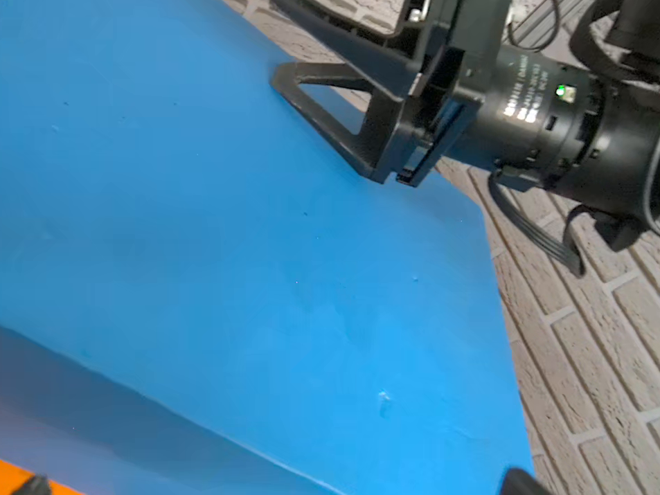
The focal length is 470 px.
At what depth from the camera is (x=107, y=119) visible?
171 millimetres

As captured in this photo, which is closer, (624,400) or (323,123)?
(323,123)

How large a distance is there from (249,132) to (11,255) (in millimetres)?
126

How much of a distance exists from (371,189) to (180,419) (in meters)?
0.167

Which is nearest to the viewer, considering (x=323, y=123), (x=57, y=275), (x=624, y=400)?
(x=57, y=275)

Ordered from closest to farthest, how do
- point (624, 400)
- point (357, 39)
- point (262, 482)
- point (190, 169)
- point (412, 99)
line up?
1. point (262, 482)
2. point (190, 169)
3. point (357, 39)
4. point (412, 99)
5. point (624, 400)

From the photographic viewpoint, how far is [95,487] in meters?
0.168

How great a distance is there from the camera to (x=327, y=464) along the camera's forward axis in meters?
0.154

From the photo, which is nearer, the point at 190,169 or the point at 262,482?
the point at 262,482

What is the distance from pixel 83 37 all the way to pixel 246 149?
0.083 m

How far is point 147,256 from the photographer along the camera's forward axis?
0.151m

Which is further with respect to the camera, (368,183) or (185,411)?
(368,183)

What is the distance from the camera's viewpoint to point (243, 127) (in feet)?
0.728

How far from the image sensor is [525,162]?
0.247m

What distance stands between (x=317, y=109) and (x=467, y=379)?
15.3 cm

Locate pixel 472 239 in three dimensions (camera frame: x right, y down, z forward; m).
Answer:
(0.088, -0.005, 0.307)

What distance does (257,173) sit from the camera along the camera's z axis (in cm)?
21.0

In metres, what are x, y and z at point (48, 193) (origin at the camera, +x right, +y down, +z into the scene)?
(-0.090, -0.016, 0.139)

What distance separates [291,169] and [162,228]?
83 mm

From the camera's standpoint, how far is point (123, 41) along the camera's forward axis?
20.0 centimetres

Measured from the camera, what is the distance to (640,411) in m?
0.638

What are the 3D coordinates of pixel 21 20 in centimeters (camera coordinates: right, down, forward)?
(-12.2, -8.4, 16.8)

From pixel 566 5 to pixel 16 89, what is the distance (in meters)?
0.757
